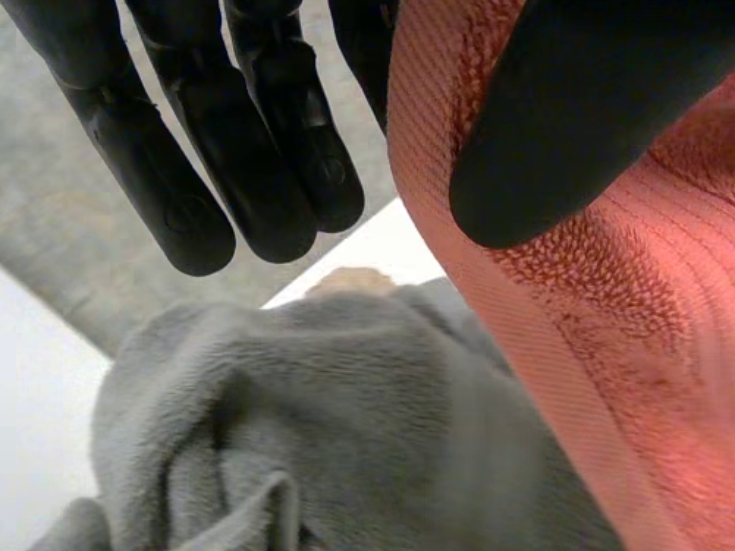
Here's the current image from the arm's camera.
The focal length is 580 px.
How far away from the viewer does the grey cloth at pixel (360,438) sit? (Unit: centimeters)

Maybe 24.3 cm.

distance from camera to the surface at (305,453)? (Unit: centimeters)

The camera is 24.3 cm from the surface at (305,453).

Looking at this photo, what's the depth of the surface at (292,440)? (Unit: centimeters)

It's about 24.6 cm away.

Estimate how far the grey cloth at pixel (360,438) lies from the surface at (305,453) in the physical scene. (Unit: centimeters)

They're about 2.4 cm apart.

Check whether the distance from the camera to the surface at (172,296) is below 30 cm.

No

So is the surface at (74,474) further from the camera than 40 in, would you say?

No

